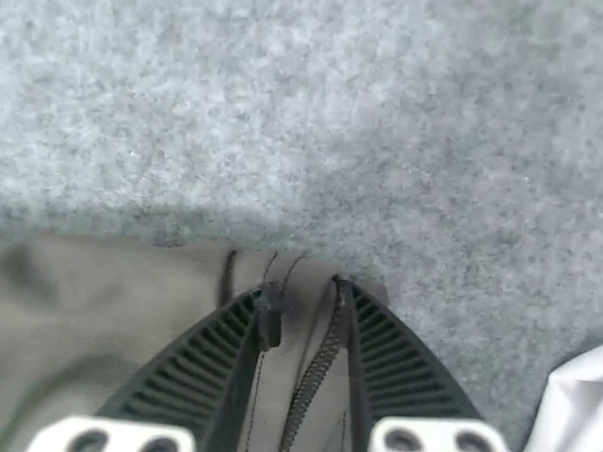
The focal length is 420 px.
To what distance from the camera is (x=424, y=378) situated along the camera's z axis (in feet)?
0.30

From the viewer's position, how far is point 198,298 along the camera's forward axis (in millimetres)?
131

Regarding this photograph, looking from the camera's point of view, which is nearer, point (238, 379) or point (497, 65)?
point (238, 379)

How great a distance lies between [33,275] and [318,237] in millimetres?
88

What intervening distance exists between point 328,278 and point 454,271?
0.04 m

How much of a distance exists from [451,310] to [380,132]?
0.219ft

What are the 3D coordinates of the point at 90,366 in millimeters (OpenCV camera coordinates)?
(-69, 44, 135)

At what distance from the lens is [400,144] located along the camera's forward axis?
13.9cm

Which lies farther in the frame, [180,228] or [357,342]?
[180,228]

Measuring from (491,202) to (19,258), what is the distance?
0.15 metres

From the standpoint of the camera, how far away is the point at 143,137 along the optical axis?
137 mm

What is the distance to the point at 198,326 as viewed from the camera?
4.21 inches

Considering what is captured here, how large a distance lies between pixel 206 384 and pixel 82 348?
67mm

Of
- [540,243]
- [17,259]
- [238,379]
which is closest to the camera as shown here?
[238,379]

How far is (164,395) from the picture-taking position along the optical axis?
3.32 inches

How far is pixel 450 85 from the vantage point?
136 millimetres

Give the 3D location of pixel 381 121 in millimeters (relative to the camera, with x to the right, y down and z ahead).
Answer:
(23, -34, 138)

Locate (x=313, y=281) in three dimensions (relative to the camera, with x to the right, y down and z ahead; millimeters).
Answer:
(1, 18, 136)

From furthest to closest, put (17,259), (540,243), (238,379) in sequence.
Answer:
(540,243) → (17,259) → (238,379)

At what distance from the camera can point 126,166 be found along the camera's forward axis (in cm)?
13.8

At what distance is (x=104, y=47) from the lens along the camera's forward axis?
5.20 inches

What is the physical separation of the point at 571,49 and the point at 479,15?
0.03m
